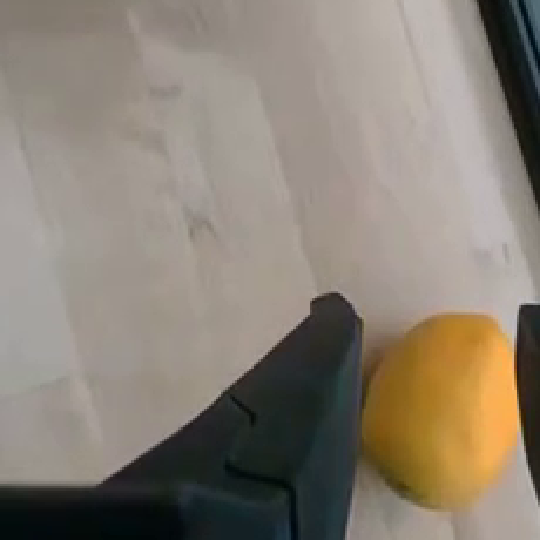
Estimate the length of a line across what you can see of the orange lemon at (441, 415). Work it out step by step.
True size ≈ 6.9 cm
Edges: (441, 315), (441, 510)
Size in pixels = 510 − 315 = 195 px
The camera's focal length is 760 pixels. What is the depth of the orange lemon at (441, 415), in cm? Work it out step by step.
Depth = focal length × true size / size in pixels = 760 × 6.9 / 195 = 26.9 cm
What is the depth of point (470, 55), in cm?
39.1
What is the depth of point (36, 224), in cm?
22.5
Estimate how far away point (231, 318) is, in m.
0.262
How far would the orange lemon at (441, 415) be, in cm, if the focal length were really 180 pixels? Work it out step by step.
Depth = focal length × true size / size in pixels = 180 × 6.9 / 195 = 6.4 cm
